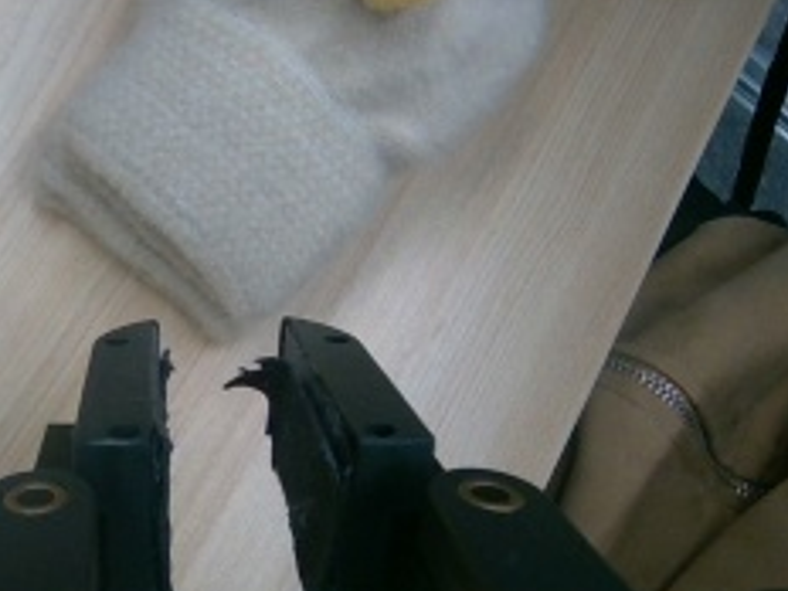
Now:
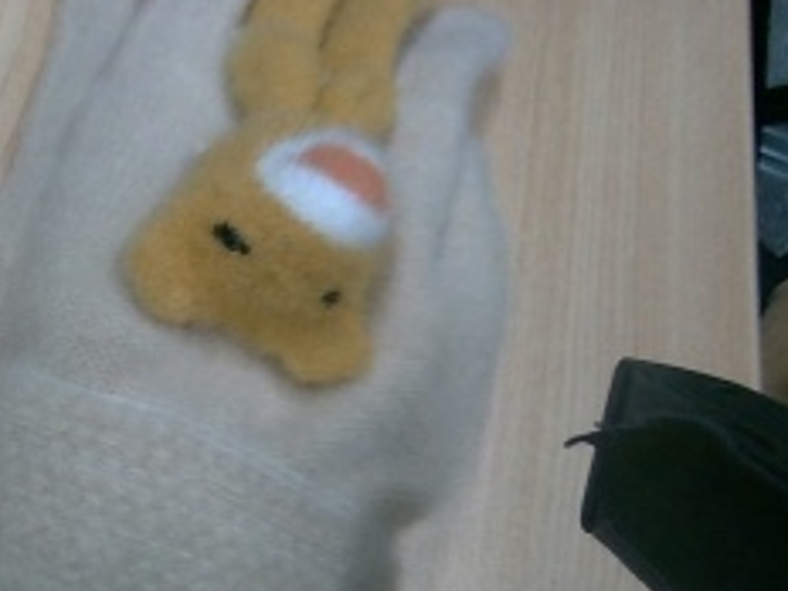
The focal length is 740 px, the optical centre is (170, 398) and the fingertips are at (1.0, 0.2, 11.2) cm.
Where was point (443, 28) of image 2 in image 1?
out of view
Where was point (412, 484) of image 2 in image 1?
[409, 138]
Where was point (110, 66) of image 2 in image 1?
out of view
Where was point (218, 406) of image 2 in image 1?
[292, 42]
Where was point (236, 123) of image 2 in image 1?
out of view
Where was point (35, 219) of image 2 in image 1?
out of view
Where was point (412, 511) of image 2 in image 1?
[405, 161]
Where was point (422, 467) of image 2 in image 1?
[422, 129]
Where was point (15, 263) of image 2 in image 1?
out of view
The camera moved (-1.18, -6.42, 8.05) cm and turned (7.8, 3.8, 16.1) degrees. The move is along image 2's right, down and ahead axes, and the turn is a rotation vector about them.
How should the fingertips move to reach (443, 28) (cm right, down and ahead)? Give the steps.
Same point in image 1: out of view, so can't triangulate
Depth by eye ≈ 16.7 cm
Right of the camera = (x - centre x) · depth / focal length = (443 - 170) · 16.7 / 740 = 6.2 cm
Down from the camera = (y - centre y) · depth / focal length = (28 - 398) · 16.7 / 740 = -8.3 cm
From the fingertips = (right, down, depth) - fingertips = (6.2, -8.3, 16.7) - (1.0, 0.2, 11.2) = (5.2, -8.5, 5.5) cm
Between the fingers? no
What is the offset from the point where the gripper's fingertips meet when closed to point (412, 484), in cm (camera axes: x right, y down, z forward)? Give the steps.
Same point in image 1: (409, 138)
Lens distortion: small
Corrected for the turn = (409, 138) rotated by (-7.8, -3.8, -16.1) degrees = (285, 203)
Shift in y = 203 - 484 = -281 px
Pixels from centre = 203 - 398 = -195 px
Depth = (focal length · move down - pixels from centre · move ahead) / shift = (740 · (-6.42) - (-195) · 8.05) / (-281) = (-4750.8 - (-1569.75)) / (-281) = -3181.05 / (-281) = 11.3 cm
Right of the camera = (x - centre x) · depth / focal length = (412 - 170) · 11.3 / 740 = 3.7 cm
Down from the camera = (y - centre y) · depth / focal length = (484 - 398) · 11.3 / 740 = 1.3 cm
From the fingertips = (right, down, depth) - fingertips = (3.7, 1.3, 11.3) - (1.0, 0.2, 11.2) = (2.7, 1.1, 0.1) cm
Between the fingers? maybe
